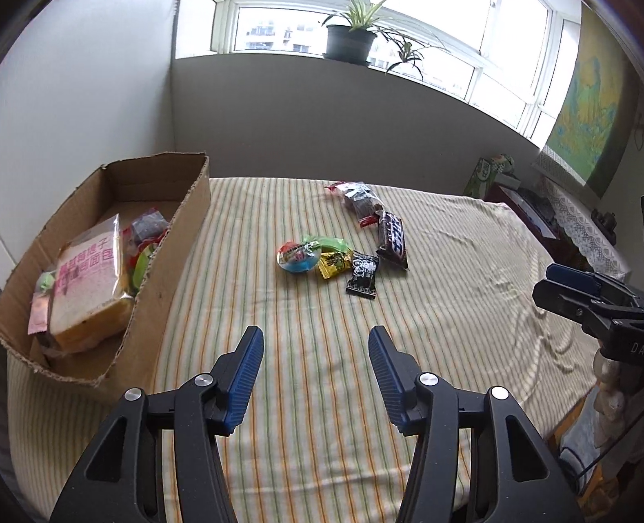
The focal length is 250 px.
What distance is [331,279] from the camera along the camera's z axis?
23.5cm

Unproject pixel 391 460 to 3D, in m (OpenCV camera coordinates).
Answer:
(0.049, 0.135, 0.127)

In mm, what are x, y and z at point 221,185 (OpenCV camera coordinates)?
(-135, -104, 311)

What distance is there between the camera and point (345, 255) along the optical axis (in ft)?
0.816

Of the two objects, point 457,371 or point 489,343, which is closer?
point 457,371

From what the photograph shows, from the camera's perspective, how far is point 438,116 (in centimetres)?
68.3

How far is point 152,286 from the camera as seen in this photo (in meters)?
0.134

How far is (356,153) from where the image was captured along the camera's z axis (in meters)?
0.758

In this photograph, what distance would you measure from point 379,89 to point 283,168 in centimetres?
39.4

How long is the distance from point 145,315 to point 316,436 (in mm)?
134

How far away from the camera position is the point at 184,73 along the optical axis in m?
0.466

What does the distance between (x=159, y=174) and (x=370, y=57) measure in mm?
694

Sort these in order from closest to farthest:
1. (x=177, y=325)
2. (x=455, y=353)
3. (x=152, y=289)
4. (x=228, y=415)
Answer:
(x=228, y=415), (x=152, y=289), (x=177, y=325), (x=455, y=353)

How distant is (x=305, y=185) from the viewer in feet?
1.123

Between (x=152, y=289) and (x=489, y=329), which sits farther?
(x=489, y=329)

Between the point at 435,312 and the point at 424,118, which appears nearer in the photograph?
the point at 435,312

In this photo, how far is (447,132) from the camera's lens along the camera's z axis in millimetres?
728

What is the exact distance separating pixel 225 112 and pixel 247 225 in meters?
0.536

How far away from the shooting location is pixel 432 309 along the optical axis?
0.230 m

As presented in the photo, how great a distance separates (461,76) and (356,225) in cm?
174.2

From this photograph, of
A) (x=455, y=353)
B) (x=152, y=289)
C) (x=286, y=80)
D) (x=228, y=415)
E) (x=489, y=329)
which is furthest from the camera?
(x=286, y=80)

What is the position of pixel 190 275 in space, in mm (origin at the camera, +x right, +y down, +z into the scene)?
(-119, 12, 207)

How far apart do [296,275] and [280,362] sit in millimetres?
87
